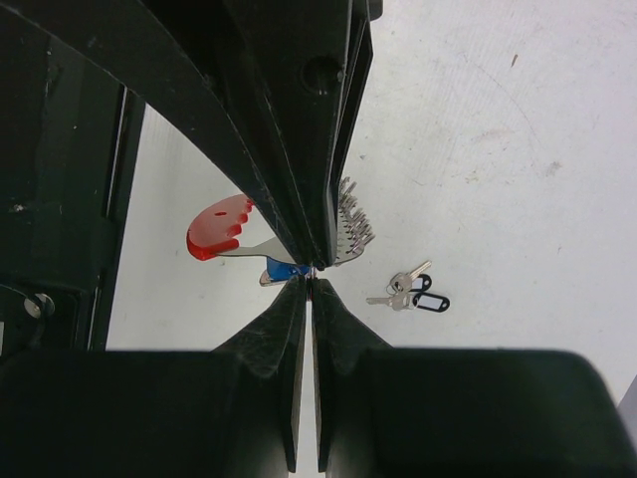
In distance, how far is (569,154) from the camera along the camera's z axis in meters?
0.44

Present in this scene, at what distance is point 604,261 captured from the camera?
0.49m

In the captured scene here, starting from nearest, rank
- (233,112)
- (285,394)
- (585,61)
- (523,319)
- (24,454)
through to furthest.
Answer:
(24,454)
(285,394)
(233,112)
(585,61)
(523,319)

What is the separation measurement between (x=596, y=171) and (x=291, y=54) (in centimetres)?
50.4

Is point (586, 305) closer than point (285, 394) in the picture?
No

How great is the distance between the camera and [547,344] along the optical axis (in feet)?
1.70

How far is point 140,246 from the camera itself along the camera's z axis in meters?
0.42

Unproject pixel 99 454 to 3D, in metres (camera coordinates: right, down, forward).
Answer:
(-0.016, 0.016, 0.028)

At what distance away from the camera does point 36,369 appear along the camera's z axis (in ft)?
0.10

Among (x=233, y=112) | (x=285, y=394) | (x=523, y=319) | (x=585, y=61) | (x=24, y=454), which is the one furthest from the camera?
(x=523, y=319)

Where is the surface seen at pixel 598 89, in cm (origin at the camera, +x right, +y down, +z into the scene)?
(30.8, -16.2, 42.3)

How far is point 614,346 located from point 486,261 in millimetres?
243

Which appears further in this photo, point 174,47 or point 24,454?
point 174,47

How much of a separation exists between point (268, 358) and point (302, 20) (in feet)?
0.20

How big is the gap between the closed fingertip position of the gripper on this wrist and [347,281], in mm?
313

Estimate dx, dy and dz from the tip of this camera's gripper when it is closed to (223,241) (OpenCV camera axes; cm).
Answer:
(-3.8, -1.7, 2.5)

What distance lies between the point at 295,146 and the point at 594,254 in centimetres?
52.5

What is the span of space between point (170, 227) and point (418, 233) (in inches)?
10.80

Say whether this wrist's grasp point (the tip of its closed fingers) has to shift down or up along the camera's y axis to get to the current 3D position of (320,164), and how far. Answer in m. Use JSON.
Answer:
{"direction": "up", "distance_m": 0.038}

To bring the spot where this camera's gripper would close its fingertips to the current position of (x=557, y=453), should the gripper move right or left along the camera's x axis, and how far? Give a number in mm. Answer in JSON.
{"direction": "right", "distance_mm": 21}

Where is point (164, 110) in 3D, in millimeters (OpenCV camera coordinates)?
(-34, -28, 87)

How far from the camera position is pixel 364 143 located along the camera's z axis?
16.28 inches

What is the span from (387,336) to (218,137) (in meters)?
0.43

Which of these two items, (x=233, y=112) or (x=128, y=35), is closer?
(x=128, y=35)

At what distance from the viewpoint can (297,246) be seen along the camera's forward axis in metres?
0.13

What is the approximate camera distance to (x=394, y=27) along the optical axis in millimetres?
383

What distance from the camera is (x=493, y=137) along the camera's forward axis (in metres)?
0.43
